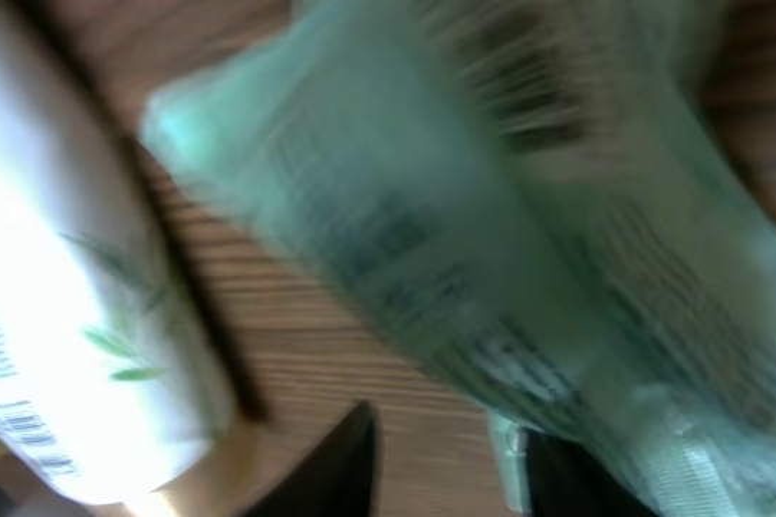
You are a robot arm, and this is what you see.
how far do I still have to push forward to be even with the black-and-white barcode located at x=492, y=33 14 mm
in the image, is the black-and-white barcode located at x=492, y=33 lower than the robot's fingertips Nope
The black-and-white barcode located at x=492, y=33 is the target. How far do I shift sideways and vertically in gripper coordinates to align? 7 mm to the right and 73 mm up
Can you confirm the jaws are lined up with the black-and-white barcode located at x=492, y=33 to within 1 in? Nope
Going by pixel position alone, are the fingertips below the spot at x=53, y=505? Nope
